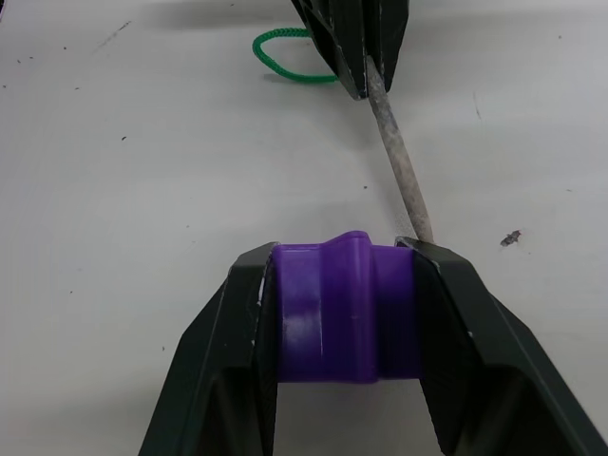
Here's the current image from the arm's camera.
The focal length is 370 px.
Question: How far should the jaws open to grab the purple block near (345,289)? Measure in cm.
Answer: 2.9 cm

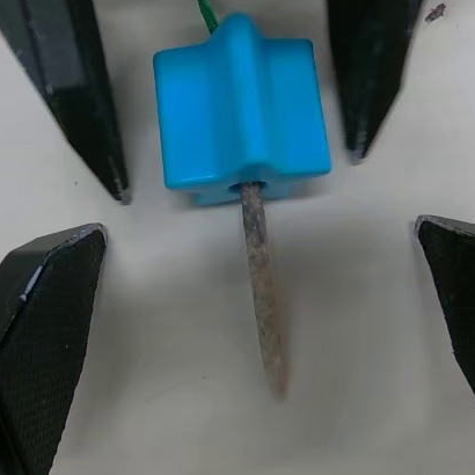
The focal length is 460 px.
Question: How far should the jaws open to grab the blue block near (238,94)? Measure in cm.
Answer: 3.3 cm

